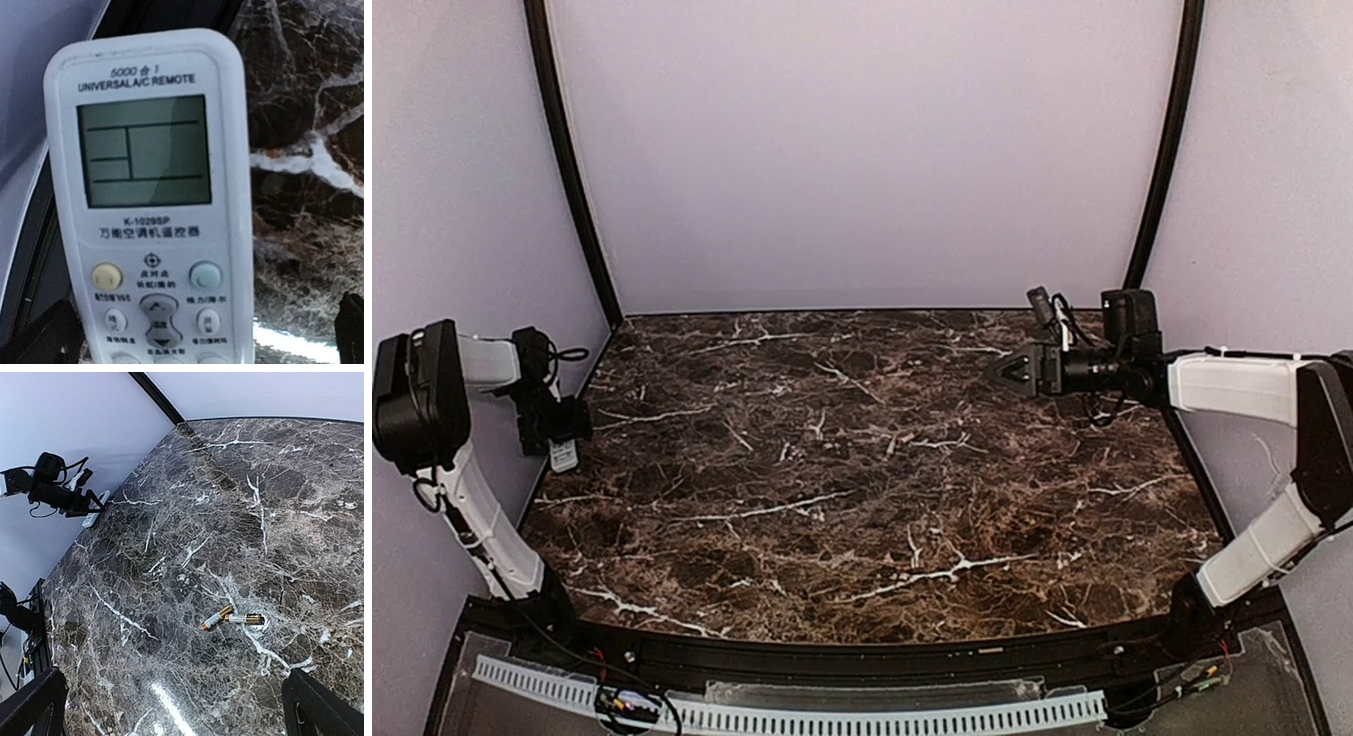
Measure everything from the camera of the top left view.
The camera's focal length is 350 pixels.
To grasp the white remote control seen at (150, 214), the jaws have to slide left.
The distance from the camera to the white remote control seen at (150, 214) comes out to 3 inches.
